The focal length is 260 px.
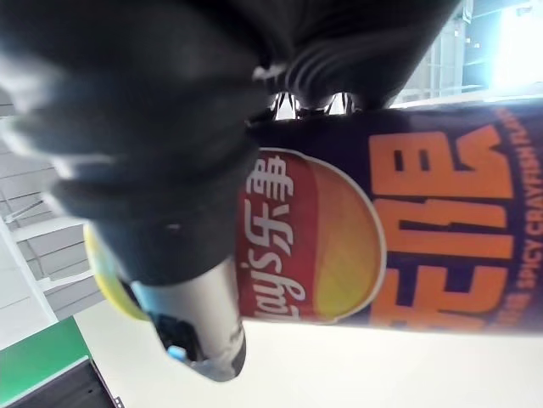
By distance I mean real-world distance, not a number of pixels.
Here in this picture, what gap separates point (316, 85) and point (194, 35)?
48 mm

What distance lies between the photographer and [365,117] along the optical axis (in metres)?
0.08

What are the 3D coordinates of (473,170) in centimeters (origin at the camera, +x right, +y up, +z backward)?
(5.7, 1.2, -7.0)

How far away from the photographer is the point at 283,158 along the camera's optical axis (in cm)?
8.0

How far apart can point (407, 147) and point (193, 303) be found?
0.07 metres

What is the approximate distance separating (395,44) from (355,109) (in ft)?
0.10

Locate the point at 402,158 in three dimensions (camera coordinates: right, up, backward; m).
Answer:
(0.040, 0.016, -0.074)

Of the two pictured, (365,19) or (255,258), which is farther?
(255,258)

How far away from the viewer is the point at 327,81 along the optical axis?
0.08 m

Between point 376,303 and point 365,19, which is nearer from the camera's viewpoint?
point 365,19

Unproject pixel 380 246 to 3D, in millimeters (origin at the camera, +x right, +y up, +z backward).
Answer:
(33, -10, -73)

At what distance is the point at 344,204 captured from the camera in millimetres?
75

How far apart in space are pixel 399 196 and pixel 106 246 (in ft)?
0.25

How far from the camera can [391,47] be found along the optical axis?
0.06 metres

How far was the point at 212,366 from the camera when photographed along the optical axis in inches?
3.08

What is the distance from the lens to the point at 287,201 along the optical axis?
7.7 cm

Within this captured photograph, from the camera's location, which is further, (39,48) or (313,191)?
(313,191)

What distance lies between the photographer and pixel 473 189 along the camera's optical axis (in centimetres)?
6.9

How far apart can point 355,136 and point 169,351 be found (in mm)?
85

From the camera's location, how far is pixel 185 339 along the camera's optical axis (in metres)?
0.07

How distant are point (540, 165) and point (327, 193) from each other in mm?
56
